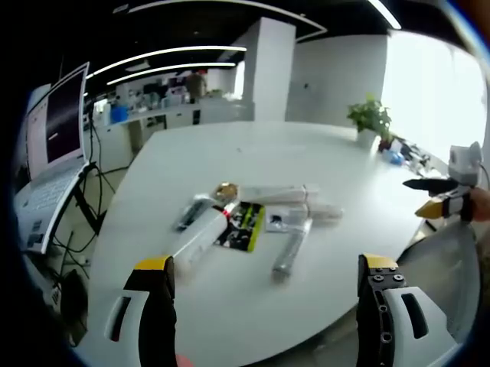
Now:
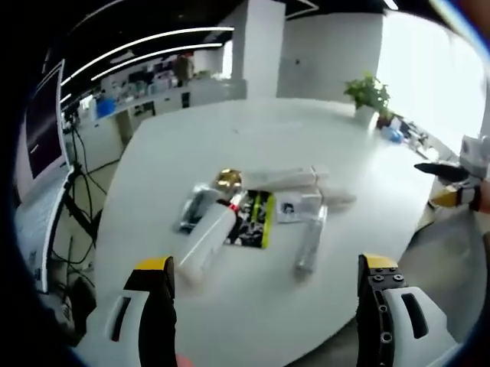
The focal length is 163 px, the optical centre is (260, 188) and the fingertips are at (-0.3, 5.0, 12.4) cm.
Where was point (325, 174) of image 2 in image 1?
[315, 192]
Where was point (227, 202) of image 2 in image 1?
[221, 208]
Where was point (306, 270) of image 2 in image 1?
[285, 273]
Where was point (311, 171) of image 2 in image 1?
[302, 189]
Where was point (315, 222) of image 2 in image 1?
[299, 232]
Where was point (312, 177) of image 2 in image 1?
[302, 194]
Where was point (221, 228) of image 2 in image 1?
[211, 231]
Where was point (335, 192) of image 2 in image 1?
[322, 207]
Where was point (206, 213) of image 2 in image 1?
[199, 217]
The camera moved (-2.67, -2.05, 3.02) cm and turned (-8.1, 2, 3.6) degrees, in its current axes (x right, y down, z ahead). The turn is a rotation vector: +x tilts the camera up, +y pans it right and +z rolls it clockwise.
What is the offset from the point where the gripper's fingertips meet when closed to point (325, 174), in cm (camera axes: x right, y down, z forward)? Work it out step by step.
In image 1: (315, 192)
Lens distortion: too large to triangulate
Depth ≈ 32.4 cm
Right of the camera ≈ 13.8 cm
Down from the camera ≈ -2.9 cm
Offset = (right, down, depth) - fingertips = (13.8, -2.9, 32.4) - (-0.3, 5.0, 12.4) = (14.1, -7.9, 20.0) cm
Between the fingers? no
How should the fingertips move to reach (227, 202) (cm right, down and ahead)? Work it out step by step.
In image 1: (221, 208)
Lens distortion: small
Without the rotation = (221, 208) rotated by (8.1, -2, -3.6) degrees = (216, 188)
Shift in y = 188 - 202 = -14 px
Pixels from centre = 188 - 188 = 0 px
Depth = (focal length × move down - pixels from centre × move ahead) / shift = (163 × (-2.05) - 0 × 3.02) / (-14) = (-334.15 - 0) / (-14) = -334.15 / (-14) = 23.9 cm
Right of the camera ≈ -4.9 cm
Down from the camera ≈ 2.2 cm
Offset = (right, down, depth) - fingertips = (-4.9, 2.2, 23.9) - (-0.3, 5.0, 12.4) = (-4.6, -2.8, 11.5) cm
Between the fingers? no
